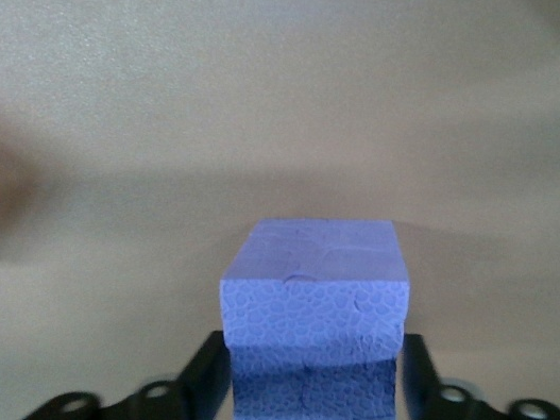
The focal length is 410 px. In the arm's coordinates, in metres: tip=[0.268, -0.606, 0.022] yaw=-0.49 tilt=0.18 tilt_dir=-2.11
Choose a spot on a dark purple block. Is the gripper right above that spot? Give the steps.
Dark purple block: at (316, 266)
Spot straight below the gripper: (316, 363)
Error right in the image: about 0.003 m
Error up in the image: about 0.050 m
Image right, in the arm's axes = (cos(yaw), sin(yaw)) = (cos(-0.49), sin(-0.49)) = (0.882, -0.471)
Image up, in the arm's axes = (-sin(yaw), cos(yaw)) = (0.471, 0.882)
Move = error right * image right + error up * image up = 0.003 * (0.882, -0.471) + 0.050 * (0.471, 0.882) = (0.026, 0.043) m
Target = tip + move = (0.268, -0.606) + (0.026, 0.043) = (0.294, -0.563) m
Distance to move = sqrt(0.026^2 + 0.043^2) = 0.050 m
Lined up (within 0.02 m)? 0.050 >= 0.02, so no
